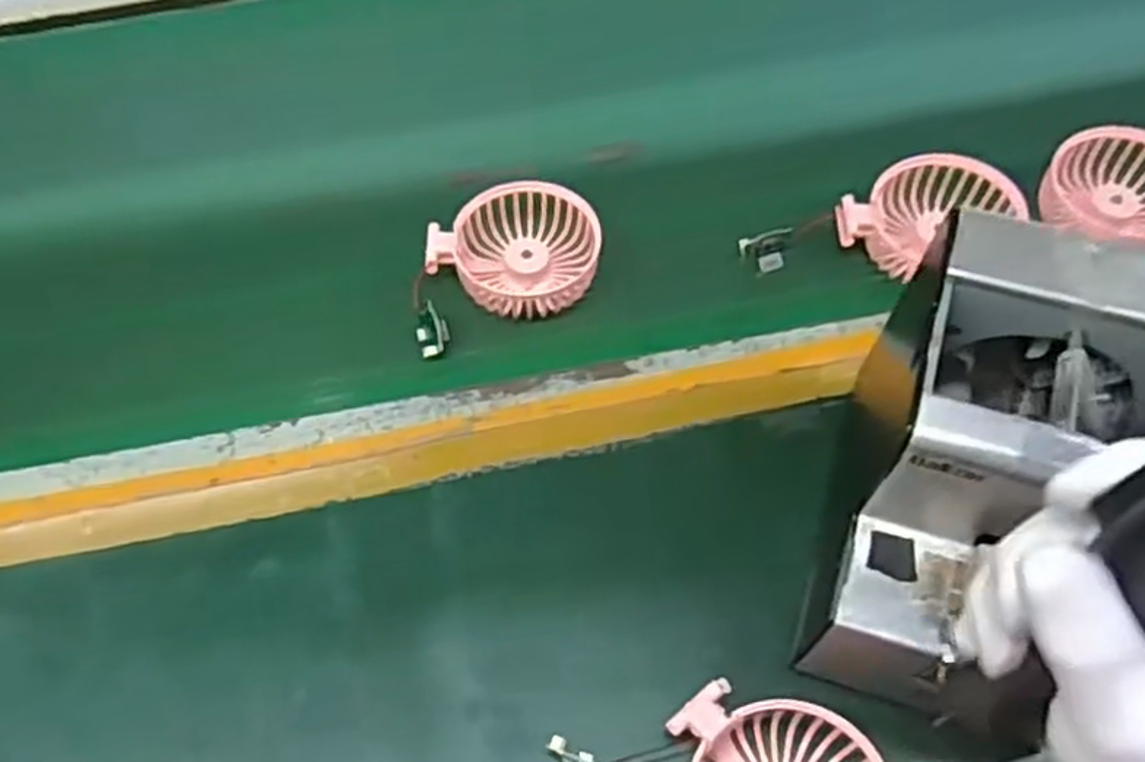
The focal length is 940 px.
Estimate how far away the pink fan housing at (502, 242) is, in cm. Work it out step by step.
Edges: (425, 249), (602, 249)
Physical span: about 11.0 cm
Span in the image = 602 - 425 = 177 px
Distance from the camera = focal length * physical span / span in the image = 940 * 11.0 / 177 = 58.4 cm
